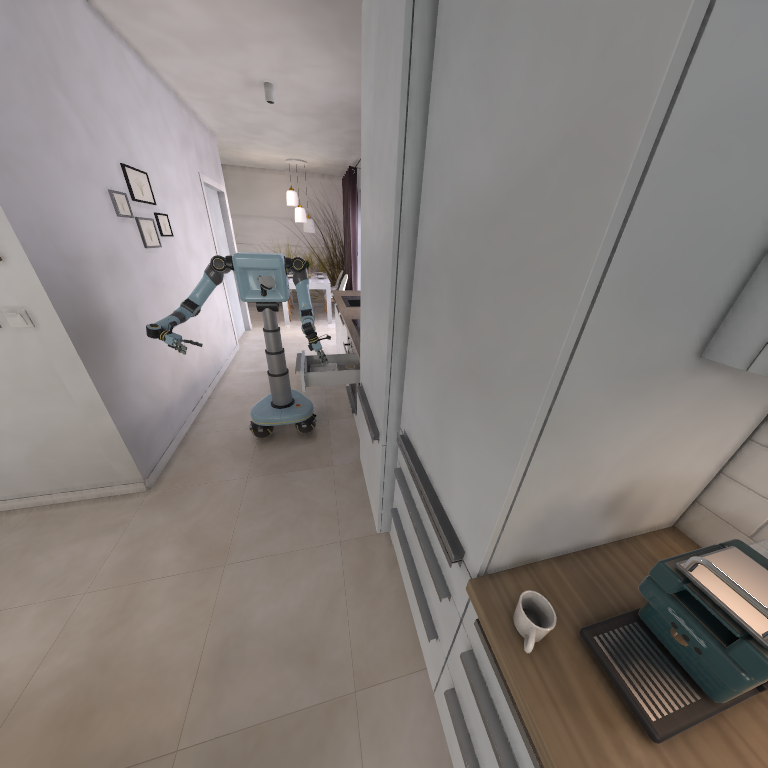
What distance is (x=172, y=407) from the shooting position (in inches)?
85.03

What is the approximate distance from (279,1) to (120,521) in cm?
311.1

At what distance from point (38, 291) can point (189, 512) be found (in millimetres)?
1336

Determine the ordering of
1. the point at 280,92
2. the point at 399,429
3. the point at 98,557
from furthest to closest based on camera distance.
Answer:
1. the point at 280,92
2. the point at 98,557
3. the point at 399,429

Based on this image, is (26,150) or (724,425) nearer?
(724,425)

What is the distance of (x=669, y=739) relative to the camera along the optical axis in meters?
0.410

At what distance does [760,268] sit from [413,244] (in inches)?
26.67

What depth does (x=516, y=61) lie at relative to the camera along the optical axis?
0.392m

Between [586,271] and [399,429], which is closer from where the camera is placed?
[586,271]

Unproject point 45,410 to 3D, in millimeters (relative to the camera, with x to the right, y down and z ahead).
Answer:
(-1794, 140, 1432)

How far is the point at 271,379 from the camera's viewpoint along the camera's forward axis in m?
2.151

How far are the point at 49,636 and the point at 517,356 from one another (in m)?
2.092

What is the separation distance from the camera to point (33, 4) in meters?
1.250

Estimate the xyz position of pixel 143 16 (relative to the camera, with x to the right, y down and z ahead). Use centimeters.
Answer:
(-148.4, -226.8, 166.7)

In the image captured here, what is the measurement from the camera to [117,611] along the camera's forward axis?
1.225 m

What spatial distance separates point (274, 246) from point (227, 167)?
1.498 metres

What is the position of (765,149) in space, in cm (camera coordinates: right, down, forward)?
(40.4, -24.9, 28.6)

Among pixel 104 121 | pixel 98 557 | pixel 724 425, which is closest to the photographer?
pixel 724 425

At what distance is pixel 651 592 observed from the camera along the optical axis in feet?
1.372

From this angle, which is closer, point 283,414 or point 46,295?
point 46,295

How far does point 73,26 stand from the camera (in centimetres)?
146.7

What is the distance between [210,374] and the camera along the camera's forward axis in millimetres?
2956

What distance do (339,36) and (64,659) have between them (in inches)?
140.22
